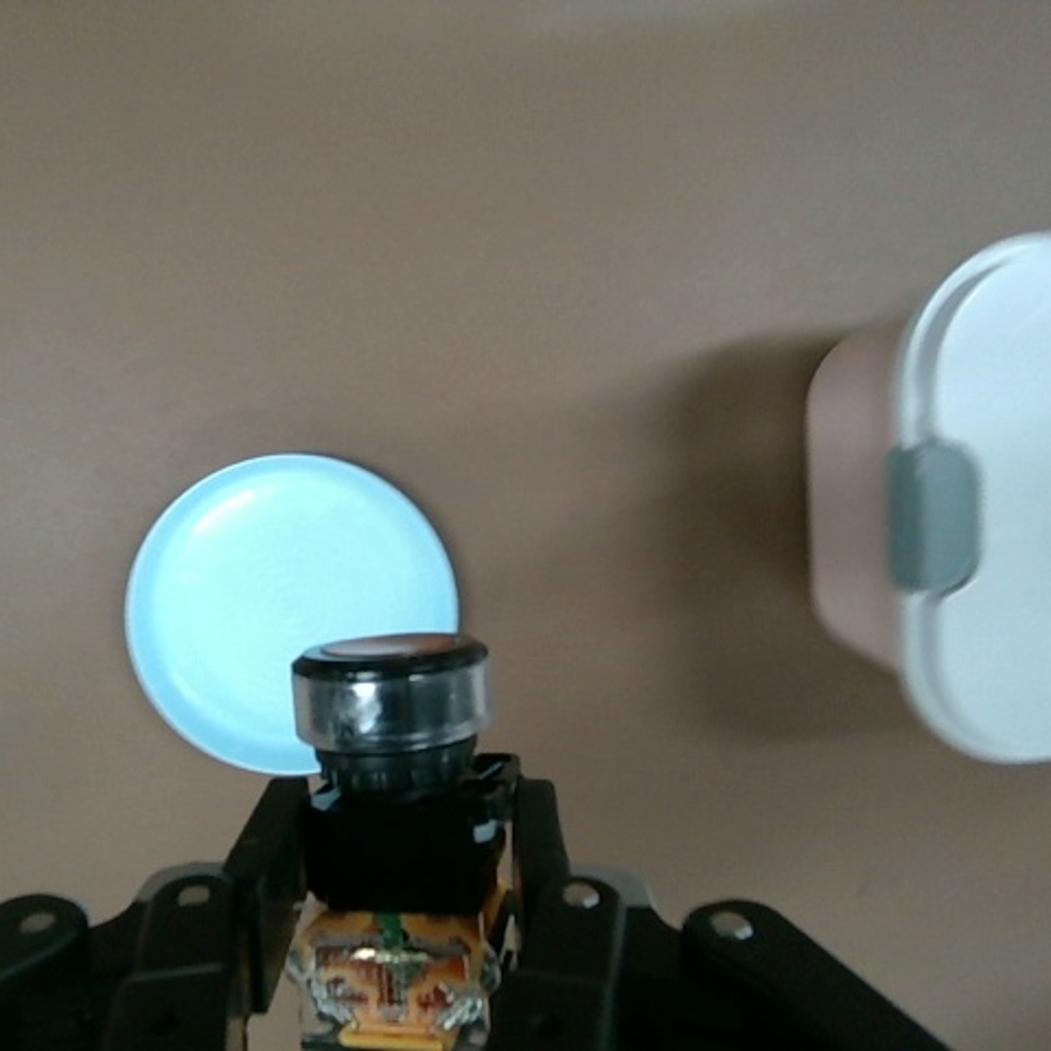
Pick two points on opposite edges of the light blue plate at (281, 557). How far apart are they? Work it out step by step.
Real size ≈ 18.5 cm
Edges: (164, 714), (393, 489)
Size in pixels = √((393 - 164)² + (714 - 489)²) = 321 px
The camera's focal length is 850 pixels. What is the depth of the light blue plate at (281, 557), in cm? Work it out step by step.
Distance from the camera = focal length · real size / size in pixels = 850 · 18.5 / 321 = 49.0 cm
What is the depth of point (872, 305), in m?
0.52
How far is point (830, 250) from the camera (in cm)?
50.9
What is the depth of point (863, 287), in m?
0.51
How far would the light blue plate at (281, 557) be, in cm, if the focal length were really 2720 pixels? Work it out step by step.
Distance from the camera = focal length · real size / size in pixels = 2720 · 18.5 / 321 = 156.8 cm
